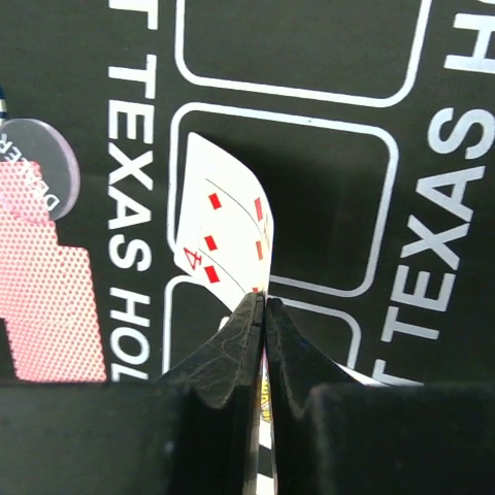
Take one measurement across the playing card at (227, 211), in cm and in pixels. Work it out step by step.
Physical span: about 6.1 cm
Endpoints: (218, 299), (234, 157)
Apparent span = sqrt((234 - 218)^2 + (299 - 157)^2) = 143 px
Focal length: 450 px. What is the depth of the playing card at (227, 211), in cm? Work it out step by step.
Depth = focal length * physical span / apparent span = 450 * 6.1 / 143 = 19.2 cm
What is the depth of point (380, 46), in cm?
15.9
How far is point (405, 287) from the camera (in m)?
0.183
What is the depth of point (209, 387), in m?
0.075
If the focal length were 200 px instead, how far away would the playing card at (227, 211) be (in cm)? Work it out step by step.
Depth = focal length * physical span / apparent span = 200 * 6.1 / 143 = 8.5 cm
